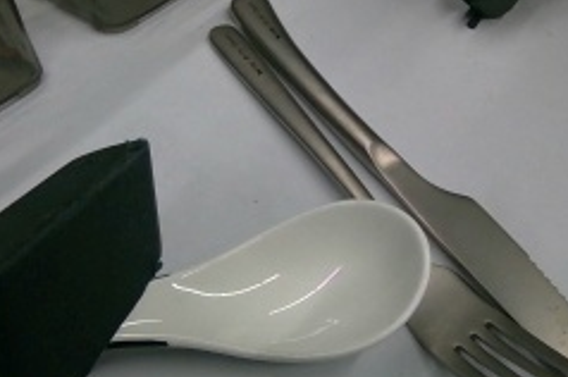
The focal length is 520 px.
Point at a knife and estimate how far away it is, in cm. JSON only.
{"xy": [461, 227], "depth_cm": 16.6}
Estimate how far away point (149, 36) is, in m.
0.218
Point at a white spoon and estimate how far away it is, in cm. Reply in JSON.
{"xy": [311, 292], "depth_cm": 13.8}
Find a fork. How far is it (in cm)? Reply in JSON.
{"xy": [468, 335], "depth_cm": 14.1}
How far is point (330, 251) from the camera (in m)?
0.145
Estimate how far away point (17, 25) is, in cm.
17.5
